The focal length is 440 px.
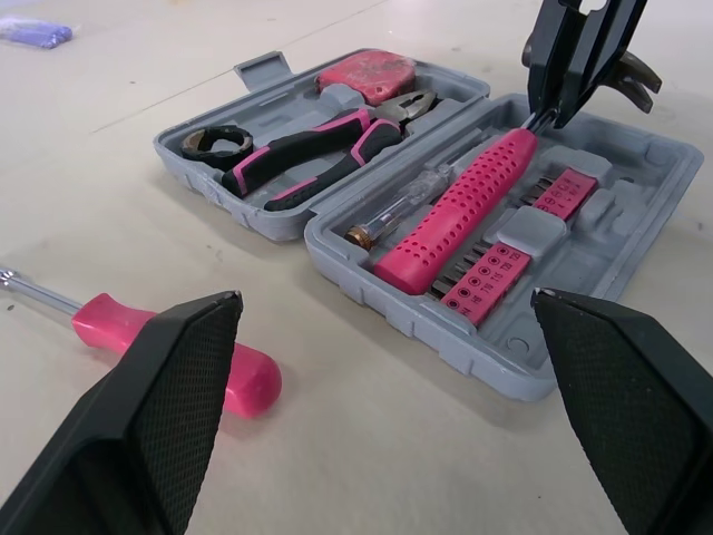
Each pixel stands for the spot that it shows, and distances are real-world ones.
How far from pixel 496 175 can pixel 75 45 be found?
467 mm

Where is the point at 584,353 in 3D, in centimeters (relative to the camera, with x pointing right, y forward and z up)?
(4.3, 8.2, -1.6)

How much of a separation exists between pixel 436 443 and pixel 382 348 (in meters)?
0.043

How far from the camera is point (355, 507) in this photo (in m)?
0.135

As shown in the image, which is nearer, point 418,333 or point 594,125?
point 418,333

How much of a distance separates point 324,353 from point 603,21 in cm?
19.2

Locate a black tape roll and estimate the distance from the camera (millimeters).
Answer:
(216, 142), 271 millimeters

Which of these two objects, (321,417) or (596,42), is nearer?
(321,417)

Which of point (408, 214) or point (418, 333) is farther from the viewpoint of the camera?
point (408, 214)

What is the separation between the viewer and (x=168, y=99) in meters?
0.345

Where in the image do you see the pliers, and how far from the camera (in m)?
(313, 151), 0.257 m

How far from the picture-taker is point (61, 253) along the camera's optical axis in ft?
0.721

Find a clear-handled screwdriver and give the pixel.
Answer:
(407, 195)

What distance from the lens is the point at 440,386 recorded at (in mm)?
164

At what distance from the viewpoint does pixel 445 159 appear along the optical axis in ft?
0.790

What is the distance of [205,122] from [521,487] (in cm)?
26.1

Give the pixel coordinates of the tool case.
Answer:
(447,334)

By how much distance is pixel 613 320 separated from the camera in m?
0.074

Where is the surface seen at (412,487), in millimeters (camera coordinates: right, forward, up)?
(18, 139, -70)

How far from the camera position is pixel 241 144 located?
270 mm

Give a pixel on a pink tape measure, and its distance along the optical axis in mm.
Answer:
[367,76], 309 mm

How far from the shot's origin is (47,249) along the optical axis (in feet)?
0.727
